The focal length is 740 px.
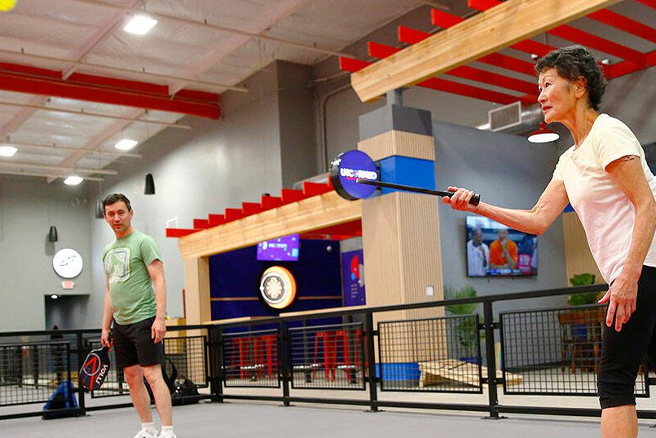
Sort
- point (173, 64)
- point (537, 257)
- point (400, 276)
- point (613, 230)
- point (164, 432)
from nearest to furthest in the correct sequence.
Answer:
point (613, 230) < point (164, 432) < point (400, 276) < point (537, 257) < point (173, 64)

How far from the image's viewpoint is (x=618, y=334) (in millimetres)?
2270

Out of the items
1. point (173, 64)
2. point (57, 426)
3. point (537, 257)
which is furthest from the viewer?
point (173, 64)

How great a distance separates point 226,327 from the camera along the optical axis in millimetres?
9334

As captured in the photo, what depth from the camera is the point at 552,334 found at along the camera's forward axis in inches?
252

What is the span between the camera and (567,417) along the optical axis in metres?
5.28

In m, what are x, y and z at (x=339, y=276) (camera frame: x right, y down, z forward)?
(0.27, 1.29, 16.54)

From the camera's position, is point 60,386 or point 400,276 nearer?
point 60,386

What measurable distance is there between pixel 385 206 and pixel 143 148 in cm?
1293

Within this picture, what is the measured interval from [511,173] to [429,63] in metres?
2.87

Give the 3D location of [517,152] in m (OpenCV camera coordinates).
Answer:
(2.93, -1.03, 11.28)

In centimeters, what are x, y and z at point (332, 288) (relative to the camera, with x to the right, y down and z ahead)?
(10, 154, 1633)

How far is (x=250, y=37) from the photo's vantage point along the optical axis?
1428 centimetres

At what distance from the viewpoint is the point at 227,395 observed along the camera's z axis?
856 centimetres

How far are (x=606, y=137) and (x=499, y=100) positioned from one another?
360 inches

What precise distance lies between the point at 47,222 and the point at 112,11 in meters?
11.6

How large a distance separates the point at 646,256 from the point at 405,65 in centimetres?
742

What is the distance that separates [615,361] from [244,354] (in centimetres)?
703

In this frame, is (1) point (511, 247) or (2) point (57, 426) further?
(1) point (511, 247)

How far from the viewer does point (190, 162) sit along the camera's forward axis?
18844 millimetres

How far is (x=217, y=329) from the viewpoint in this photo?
8831 millimetres

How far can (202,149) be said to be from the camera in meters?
18.5

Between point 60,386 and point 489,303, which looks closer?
point 489,303
